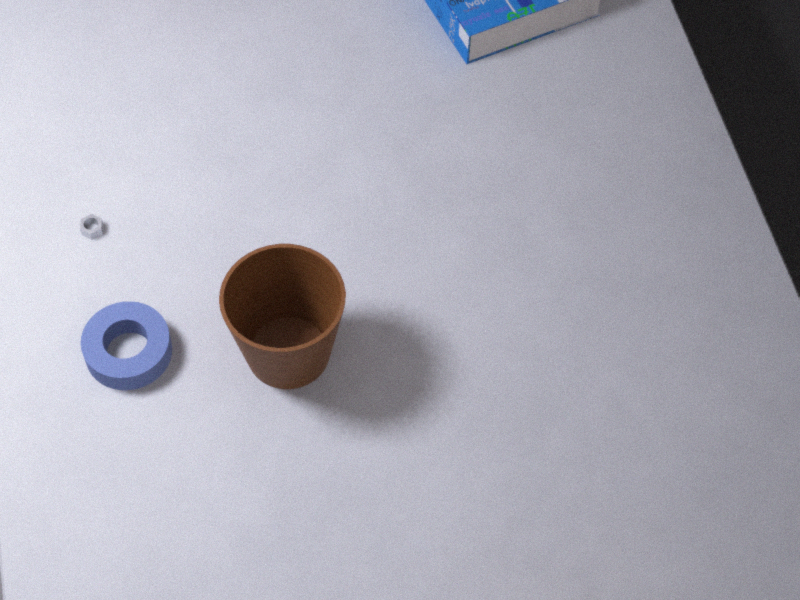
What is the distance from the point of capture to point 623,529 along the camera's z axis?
98.0 cm

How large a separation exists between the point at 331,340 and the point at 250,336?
8.0 cm

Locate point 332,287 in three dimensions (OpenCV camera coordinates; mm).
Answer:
(-47, -9, 1003)

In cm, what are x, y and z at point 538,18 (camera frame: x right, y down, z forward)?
(11.4, -23.2, 118.7)

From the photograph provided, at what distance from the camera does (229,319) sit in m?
0.982

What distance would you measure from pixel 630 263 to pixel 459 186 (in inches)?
5.74

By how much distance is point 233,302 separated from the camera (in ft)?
3.287

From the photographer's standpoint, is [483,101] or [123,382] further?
[483,101]

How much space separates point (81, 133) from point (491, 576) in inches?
19.03

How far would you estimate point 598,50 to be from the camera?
1.200 metres

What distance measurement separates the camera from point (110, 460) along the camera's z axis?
1.001 m

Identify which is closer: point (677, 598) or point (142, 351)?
point (677, 598)

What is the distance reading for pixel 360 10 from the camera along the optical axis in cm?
121.9

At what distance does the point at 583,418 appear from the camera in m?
1.023

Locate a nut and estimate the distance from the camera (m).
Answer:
[88,222], 1.099 m

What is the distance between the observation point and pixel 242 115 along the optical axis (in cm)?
115.9

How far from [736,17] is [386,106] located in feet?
1.446

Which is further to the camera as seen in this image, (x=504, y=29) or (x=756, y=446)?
(x=504, y=29)
